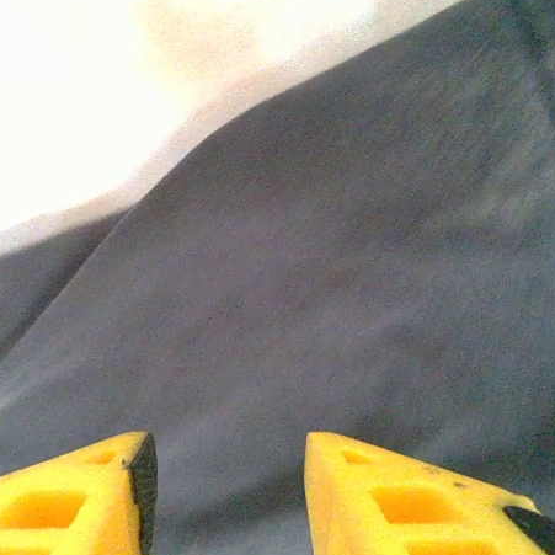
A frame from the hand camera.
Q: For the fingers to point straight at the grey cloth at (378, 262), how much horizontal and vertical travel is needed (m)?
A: 0.041 m to the right / 0.017 m up
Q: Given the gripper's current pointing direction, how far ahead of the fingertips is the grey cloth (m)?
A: about 0.052 m
